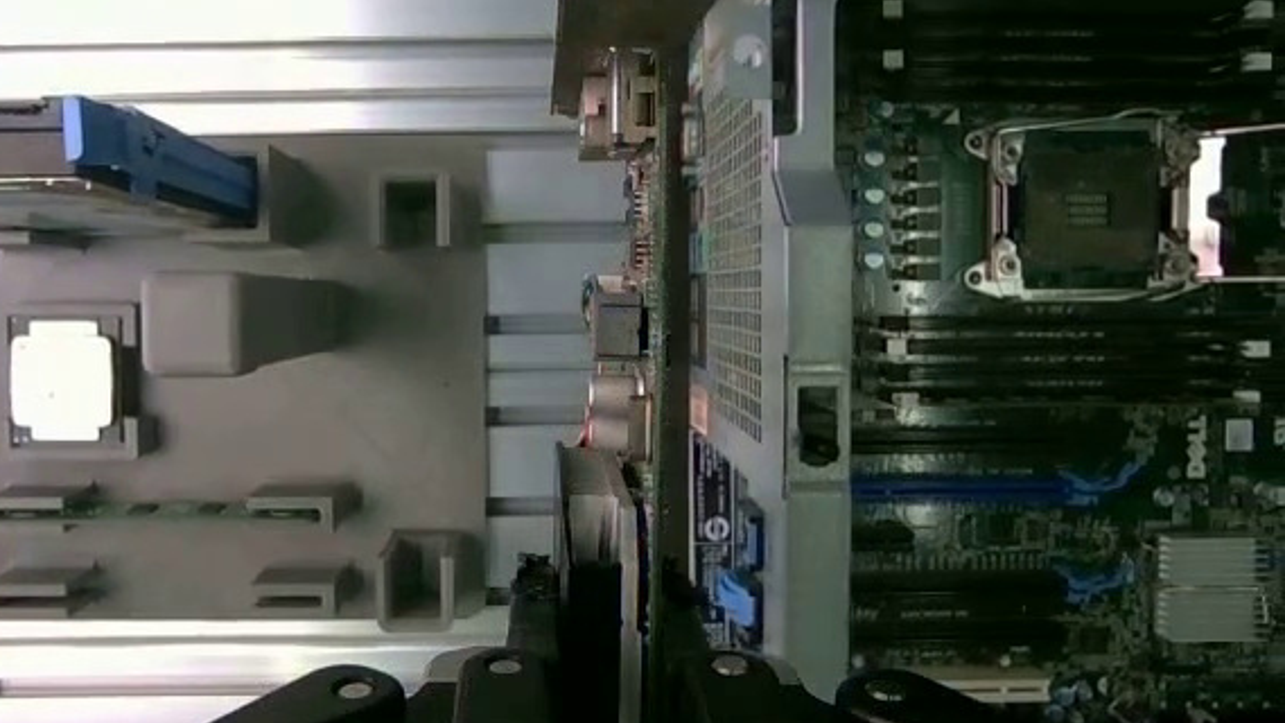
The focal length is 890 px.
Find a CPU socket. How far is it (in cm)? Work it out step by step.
Location: (1087, 193)
Edge pixels: (990, 207), (1186, 207)
Size in pixels = 1186 - 990 = 196 px
Physical size ≈ 8.0 cm
Depth = focal length * physical size / size in pixels = 890 * 8.0 / 196 = 36.3 cm
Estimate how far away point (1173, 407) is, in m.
0.369
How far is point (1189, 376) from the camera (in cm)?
36.7
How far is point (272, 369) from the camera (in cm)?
38.1
